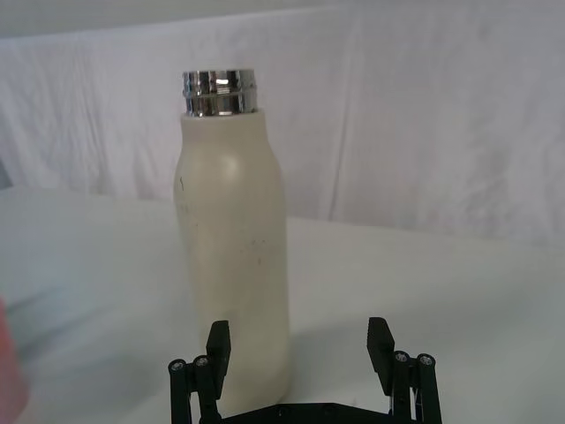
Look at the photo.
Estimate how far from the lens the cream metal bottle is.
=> 181 millimeters.
